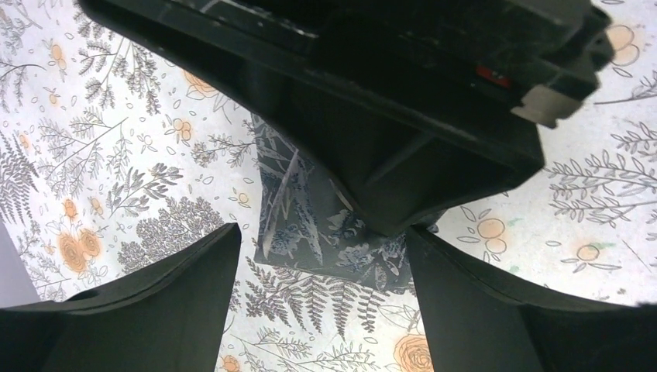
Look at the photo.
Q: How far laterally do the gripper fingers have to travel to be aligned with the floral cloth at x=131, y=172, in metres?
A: left: 0.163 metres
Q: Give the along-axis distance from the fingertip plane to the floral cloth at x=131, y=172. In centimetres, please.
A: 10.5 centimetres
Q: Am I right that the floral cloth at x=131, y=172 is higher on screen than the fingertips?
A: yes
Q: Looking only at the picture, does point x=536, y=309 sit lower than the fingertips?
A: yes
